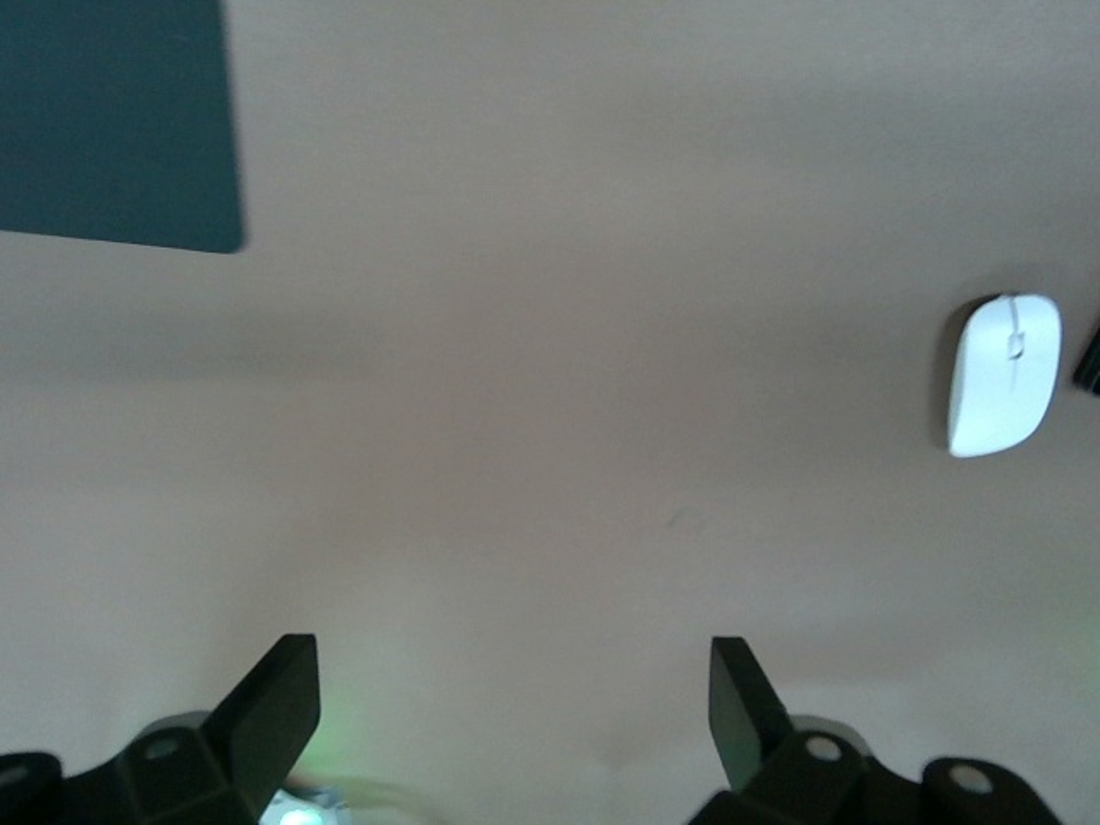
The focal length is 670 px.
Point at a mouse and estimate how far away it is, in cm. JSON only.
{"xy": [1004, 373], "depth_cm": 40.2}
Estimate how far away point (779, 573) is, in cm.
50.2
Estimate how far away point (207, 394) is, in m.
0.403
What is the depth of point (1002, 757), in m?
0.638
